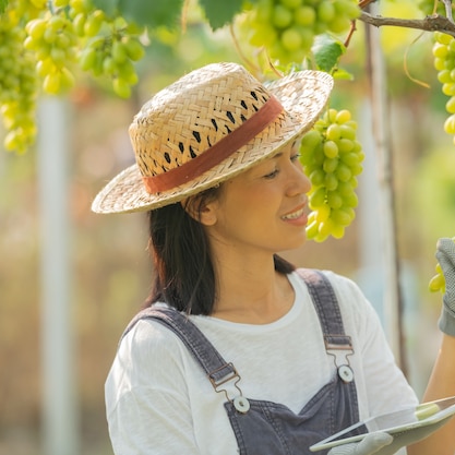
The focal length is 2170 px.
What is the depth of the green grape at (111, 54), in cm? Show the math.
Edge pixels: (71, 1), (127, 97)
True size ≈ 16.1 cm
Size in the image = √((127 - 71)² + (97 - 1)²) = 111 px
Distance = focal length · true size / size in the image = 2170 · 16.1 / 111 = 314.7 cm
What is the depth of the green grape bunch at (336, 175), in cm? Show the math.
Edge pixels: (329, 108), (339, 238)
True size ≈ 19.0 cm
Size in the image = √((339 - 329)² + (238 - 108)²) = 130 px
Distance = focal length · true size / size in the image = 2170 · 19.0 / 130 = 317.2 cm
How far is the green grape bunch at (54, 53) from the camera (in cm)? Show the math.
Edge pixels: (36, 18), (67, 90)
True size ≈ 11.5 cm
Size in the image = √((67 - 36)² + (90 - 18)²) = 78 px
Distance = focal length · true size / size in the image = 2170 · 11.5 / 78 = 319.9 cm
